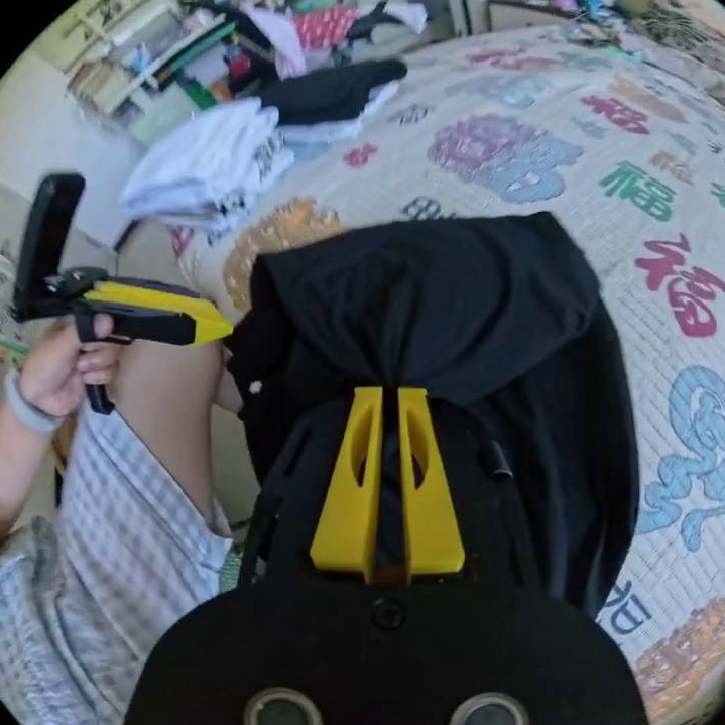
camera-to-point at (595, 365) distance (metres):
0.167
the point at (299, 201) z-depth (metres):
0.344
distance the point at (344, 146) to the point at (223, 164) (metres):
0.172
